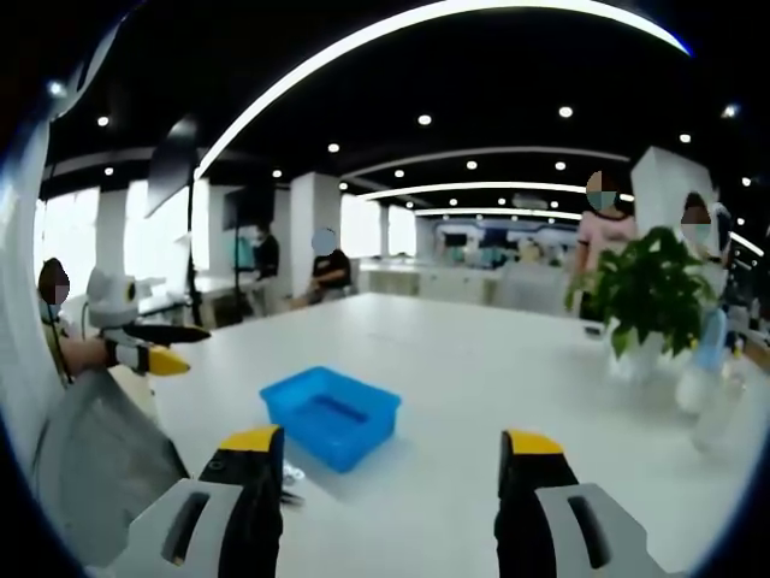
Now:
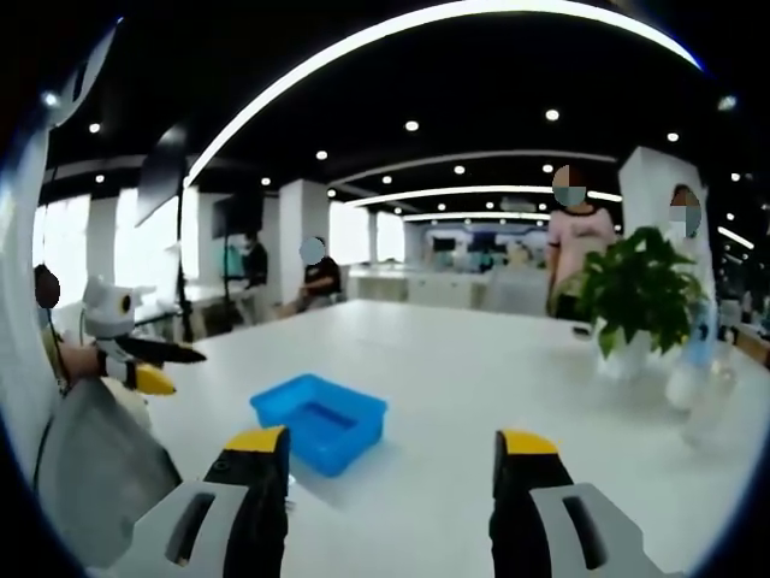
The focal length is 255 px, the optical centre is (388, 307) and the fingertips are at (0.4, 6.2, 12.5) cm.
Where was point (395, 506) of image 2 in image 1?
[405, 503]
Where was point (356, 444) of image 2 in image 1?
[368, 439]
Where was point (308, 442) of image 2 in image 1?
[320, 436]
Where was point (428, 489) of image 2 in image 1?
[438, 486]
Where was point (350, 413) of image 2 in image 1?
[363, 407]
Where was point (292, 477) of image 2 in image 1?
[300, 473]
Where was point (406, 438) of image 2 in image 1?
[416, 434]
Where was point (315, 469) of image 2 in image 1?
[326, 463]
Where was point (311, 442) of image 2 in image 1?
[322, 436]
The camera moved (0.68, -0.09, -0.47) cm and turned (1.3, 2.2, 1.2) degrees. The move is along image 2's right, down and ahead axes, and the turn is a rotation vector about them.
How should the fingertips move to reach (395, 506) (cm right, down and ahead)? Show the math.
Same point in image 1: (405, 503)
Lens distortion: too large to triangulate
Depth ≈ 20.7 cm
Right of the camera ≈ 0.7 cm
Down from the camera ≈ 20.8 cm
From the fingertips = (right, down, depth) − fingertips = (0.7, 20.8, 20.7) − (0.4, 6.2, 12.5) = (0.3, 14.6, 8.2) cm
Would closing now pinch that exact spot? no
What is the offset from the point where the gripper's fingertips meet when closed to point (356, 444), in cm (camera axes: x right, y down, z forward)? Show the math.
Same point in image 1: (368, 439)
Lens distortion: too large to triangulate
Depth ≈ 27.2 cm
Right of the camera ≈ -3.8 cm
Down from the camera ≈ 16.5 cm
From the fingertips = (right, down, depth) − fingertips = (-3.8, 16.5, 27.2) − (0.4, 6.2, 12.5) = (-4.2, 10.3, 14.7) cm
Would closing now pinch that exact spot? no
